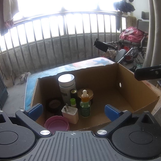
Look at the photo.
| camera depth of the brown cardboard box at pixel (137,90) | 0.27 meters |
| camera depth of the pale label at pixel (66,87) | 0.28 meters |
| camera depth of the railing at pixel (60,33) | 1.53 meters |
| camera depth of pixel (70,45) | 1.71 meters |
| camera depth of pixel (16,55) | 1.46 meters |
